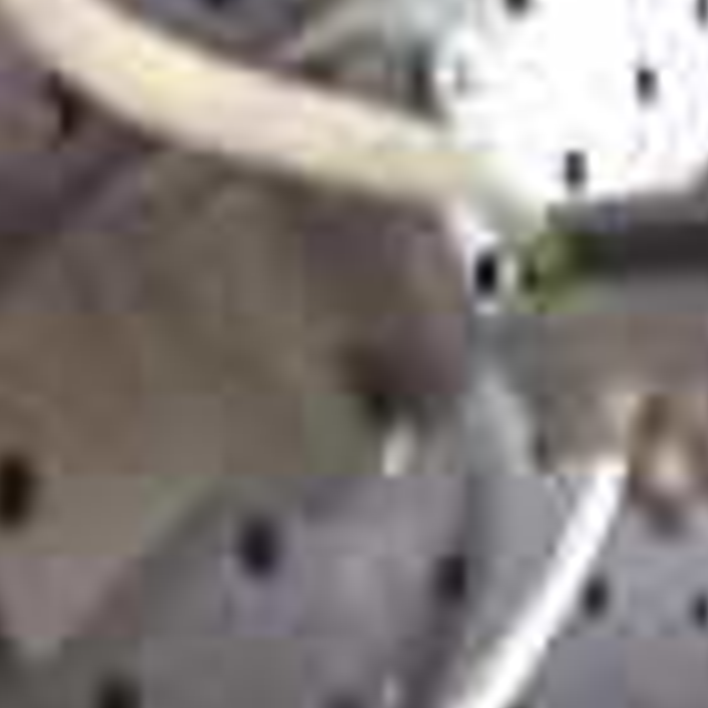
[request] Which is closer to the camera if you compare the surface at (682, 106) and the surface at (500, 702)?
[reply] surface at (500, 702)
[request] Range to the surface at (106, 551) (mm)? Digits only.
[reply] 117
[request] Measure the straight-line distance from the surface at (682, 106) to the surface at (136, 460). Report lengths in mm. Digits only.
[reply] 120
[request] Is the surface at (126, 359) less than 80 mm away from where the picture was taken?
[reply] No
